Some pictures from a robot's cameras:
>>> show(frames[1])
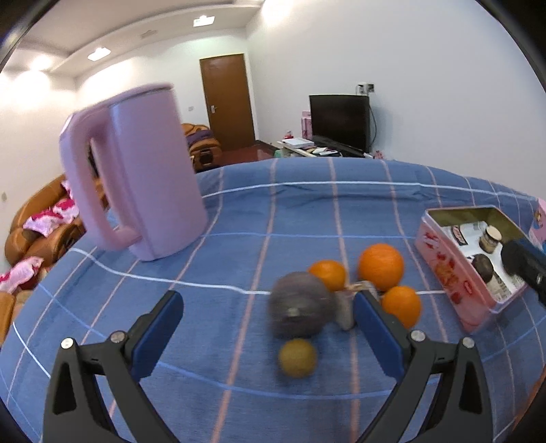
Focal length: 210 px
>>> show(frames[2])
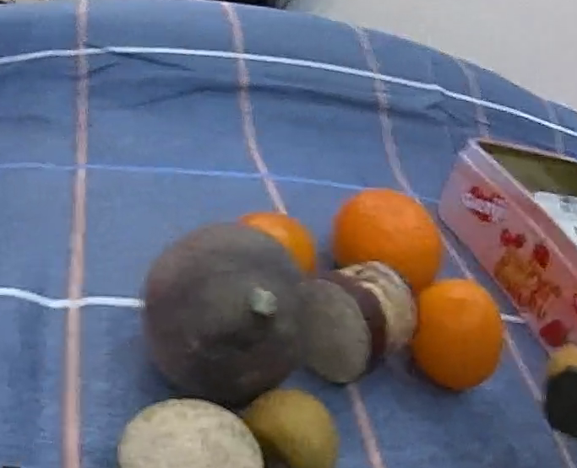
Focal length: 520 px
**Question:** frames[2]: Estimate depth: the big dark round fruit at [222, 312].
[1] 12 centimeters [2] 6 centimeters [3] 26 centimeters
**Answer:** 1

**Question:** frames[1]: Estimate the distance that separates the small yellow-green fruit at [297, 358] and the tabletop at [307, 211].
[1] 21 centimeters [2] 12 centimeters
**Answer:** 1

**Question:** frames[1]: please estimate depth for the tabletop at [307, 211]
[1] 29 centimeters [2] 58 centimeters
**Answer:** 1

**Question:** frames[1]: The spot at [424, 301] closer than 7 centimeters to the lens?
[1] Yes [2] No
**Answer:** 2

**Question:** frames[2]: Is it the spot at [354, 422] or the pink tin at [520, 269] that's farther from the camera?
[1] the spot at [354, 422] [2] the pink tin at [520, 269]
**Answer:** 2

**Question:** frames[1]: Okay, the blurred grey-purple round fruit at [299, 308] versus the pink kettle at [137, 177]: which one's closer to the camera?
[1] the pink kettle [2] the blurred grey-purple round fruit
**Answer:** 2

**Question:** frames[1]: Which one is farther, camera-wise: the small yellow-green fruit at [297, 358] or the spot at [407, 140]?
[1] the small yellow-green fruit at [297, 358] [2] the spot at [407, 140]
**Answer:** 2

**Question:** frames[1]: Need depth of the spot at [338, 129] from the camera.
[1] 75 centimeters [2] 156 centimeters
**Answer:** 2

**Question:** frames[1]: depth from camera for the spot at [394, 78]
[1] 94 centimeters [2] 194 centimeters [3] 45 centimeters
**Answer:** 1

